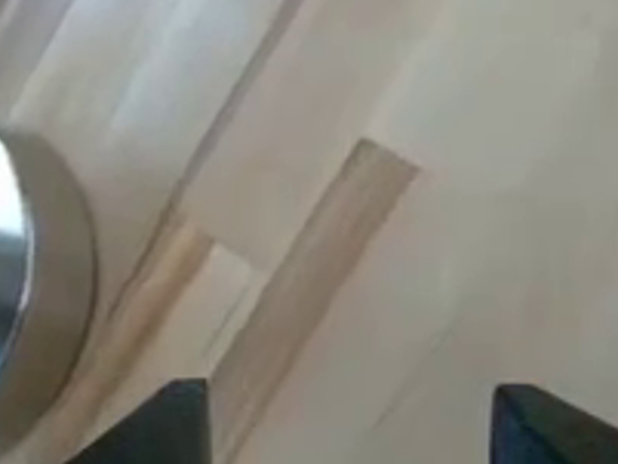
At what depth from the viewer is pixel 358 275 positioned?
302mm

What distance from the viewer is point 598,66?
0.936ft

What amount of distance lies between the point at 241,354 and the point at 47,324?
0.066m

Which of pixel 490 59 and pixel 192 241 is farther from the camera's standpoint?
pixel 192 241

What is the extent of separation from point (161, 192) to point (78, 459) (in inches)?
10.13

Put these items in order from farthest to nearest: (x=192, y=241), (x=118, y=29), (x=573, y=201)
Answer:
1. (x=118, y=29)
2. (x=192, y=241)
3. (x=573, y=201)

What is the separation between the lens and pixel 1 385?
317 millimetres

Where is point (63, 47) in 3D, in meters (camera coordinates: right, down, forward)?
(-0.092, -0.069, 0.368)

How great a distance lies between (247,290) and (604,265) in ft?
0.356

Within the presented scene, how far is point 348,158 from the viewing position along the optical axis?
311mm

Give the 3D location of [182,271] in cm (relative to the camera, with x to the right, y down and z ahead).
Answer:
(-4.2, 1.3, 32.7)

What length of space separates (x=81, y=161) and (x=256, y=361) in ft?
0.336

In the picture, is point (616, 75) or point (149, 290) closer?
point (616, 75)

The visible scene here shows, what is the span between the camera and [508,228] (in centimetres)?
28.6

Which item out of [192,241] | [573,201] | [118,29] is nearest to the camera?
[573,201]

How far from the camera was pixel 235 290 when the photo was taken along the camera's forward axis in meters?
0.318

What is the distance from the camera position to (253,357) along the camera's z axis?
31.0cm

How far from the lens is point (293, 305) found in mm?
308

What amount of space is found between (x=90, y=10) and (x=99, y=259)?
0.095 m

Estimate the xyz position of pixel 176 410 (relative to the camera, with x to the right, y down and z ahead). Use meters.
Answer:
(-0.013, 0.017, 0.096)

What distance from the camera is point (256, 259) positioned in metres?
0.317

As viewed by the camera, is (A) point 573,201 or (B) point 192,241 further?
(B) point 192,241

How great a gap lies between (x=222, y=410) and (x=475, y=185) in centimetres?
10.4
